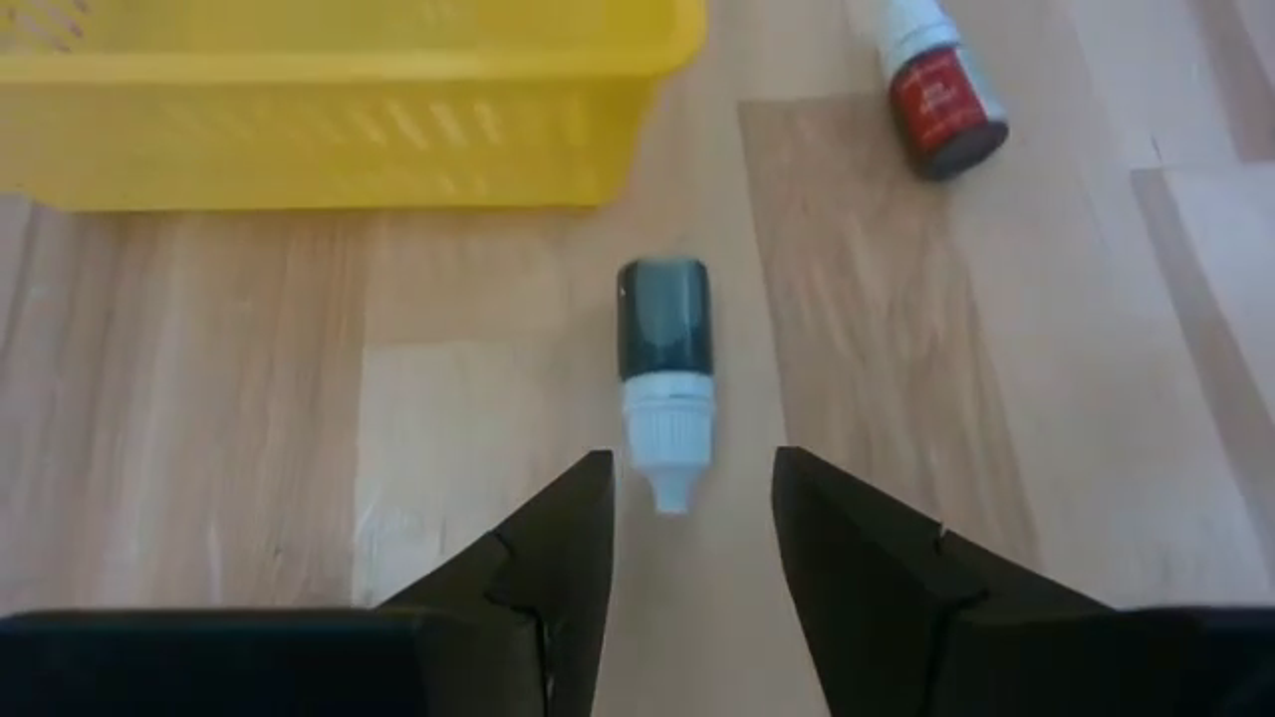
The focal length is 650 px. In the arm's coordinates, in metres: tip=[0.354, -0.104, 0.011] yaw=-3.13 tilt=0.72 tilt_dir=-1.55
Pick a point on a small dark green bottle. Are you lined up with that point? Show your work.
Small dark green bottle: at (664, 339)
Spot straight below the gripper: (697, 490)
Gap right in the image ≈ -0.006 m
Gap up in the image ≈ 0.027 m
Image right, in the arm's axes = (cos(yaw), sin(yaw)) = (cos(-3.13), sin(-3.13)) = (-1.000, -0.012)
Image up, in the arm's axes = (-sin(yaw), cos(yaw)) = (0.012, -1.000)
Move = gap right * image right + gap up * image up = -0.006 * (-1.000, -0.012) + 0.027 * (0.012, -1.000) = (0.006, -0.027) m
Goal = tip + move = (0.354, -0.104) + (0.006, -0.027) = (0.360, -0.131) m
Length of the move = sqrt(0.006^2 + (-0.027)^2) = 0.028 m
Lined up (within 0.02 m)? 0.028 >= 0.02, so no
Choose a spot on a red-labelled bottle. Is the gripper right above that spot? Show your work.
Red-labelled bottle: at (937, 90)
Spot straight below the gripper: (697, 490)
Gap right in the image ≈ 0.055 m
Gap up in the image ≈ 0.083 m
Image right, in the arm's axes = (cos(yaw), sin(yaw)) = (cos(-3.13), sin(-3.13)) = (-1.000, -0.012)
Image up, in the arm's axes = (-sin(yaw), cos(yaw)) = (0.012, -1.000)
Move = gap right * image right + gap up * image up = 0.055 * (-1.000, -0.012) + 0.083 * (0.012, -1.000) = (-0.054, -0.084) m
Goal = tip + move = (0.354, -0.104) + (-0.054, -0.084) = (0.300, -0.188) m
Length of the move = sqrt((-0.054)^2 + (-0.084)^2) = 0.100 m
Lined up (within 0.02 m)? 0.100 >= 0.02, so no
